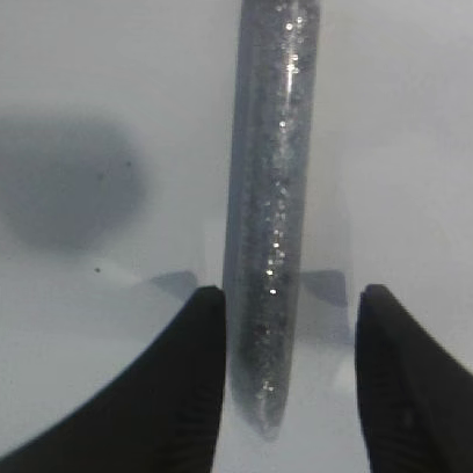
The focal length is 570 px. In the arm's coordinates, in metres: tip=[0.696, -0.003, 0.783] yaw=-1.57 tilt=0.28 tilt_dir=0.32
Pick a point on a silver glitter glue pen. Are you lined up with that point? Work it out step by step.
Silver glitter glue pen: pixel (277, 196)
Spot straight below the gripper: (293, 311)
Error right in the image ≈ -0.004 m
Error up in the image ≈ 0.026 m
Image right, in the arm's axes = (cos(yaw), sin(yaw)) = (cos(-1.57), sin(-1.57)) = (0.001, -1.000)
Image up, in the arm's axes = (-sin(yaw), cos(yaw)) = (1.000, 0.001)
Move = error right × image right + error up × image up = -0.004 × (0.001, -1.000) + 0.026 × (1.000, 0.001) = (0.026, 0.004) m
Goal = tip + move = (0.696, -0.003) + (0.026, 0.004) = (0.722, 0.001) m
Length of the move = √(0.026² + 0.004²) = 0.026 m
Lined up (within 0.02 m)? 0.026 ≥ 0.02, so no
